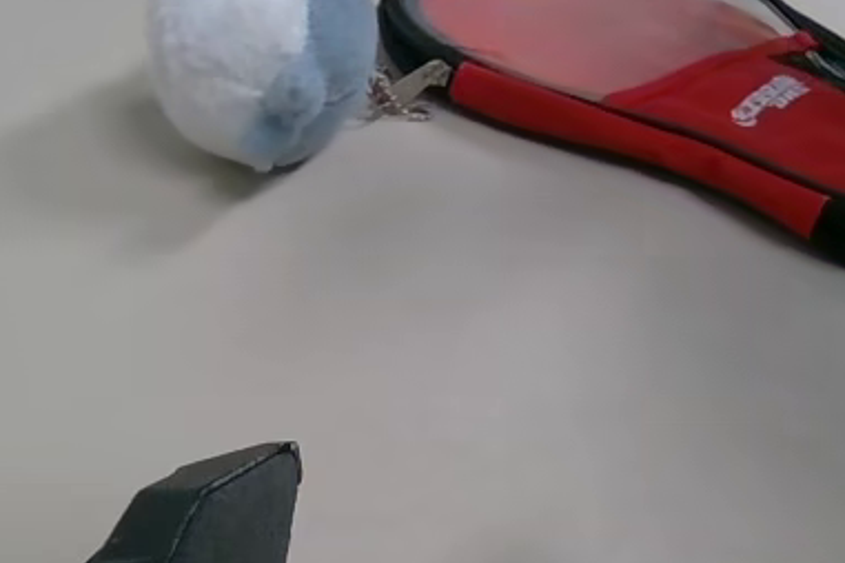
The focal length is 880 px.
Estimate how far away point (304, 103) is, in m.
0.240
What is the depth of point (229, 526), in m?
0.081
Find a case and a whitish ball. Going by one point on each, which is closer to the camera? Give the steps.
Case: at (726, 91), depth ≈ 30.8 cm
Whitish ball: at (260, 29), depth ≈ 22.8 cm
Comparison: 22.8 < 30.8
Answer: whitish ball
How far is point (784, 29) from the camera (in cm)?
36.6
